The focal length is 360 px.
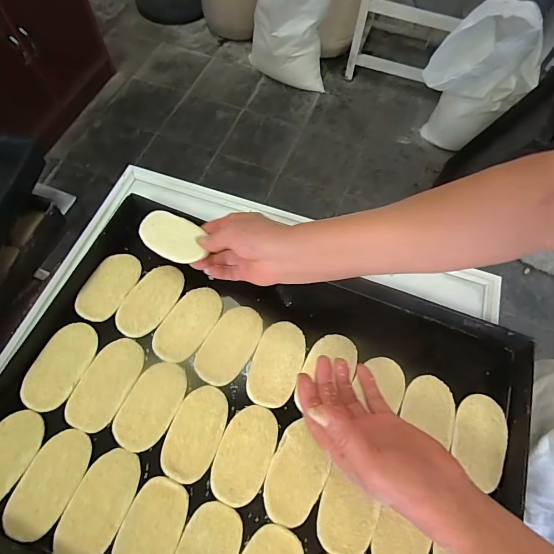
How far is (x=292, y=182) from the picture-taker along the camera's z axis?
5.155ft

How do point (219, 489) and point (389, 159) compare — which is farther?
point (389, 159)

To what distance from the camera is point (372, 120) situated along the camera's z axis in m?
1.739

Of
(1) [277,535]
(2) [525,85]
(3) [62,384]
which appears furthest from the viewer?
(2) [525,85]

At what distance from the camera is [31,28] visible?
127.3cm

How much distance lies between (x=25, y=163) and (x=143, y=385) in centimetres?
33.8

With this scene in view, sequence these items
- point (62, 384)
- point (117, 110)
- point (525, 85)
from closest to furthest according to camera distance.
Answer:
1. point (62, 384)
2. point (525, 85)
3. point (117, 110)

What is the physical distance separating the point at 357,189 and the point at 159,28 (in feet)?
4.653

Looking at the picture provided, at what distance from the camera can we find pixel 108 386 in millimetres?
435

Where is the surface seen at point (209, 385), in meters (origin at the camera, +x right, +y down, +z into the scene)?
(-0.083, 0.134, 0.443)

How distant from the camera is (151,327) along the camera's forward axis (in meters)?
0.469

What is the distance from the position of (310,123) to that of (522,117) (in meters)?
0.847

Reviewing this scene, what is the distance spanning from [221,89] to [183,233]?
1534 mm

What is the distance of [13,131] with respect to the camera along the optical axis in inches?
56.40

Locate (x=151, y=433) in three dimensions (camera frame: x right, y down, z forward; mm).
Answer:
(-146, 182, 418)

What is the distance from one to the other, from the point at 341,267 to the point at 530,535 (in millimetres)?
260

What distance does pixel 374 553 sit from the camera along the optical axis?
0.374 metres

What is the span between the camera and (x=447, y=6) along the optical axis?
4.919 feet

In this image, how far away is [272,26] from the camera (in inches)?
59.33

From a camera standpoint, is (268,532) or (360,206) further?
(360,206)

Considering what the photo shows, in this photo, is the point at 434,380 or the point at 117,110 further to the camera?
the point at 117,110

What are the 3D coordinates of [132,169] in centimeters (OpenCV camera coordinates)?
(-23.2, -17.2, 57.7)

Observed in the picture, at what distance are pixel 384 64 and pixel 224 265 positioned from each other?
67.06 inches
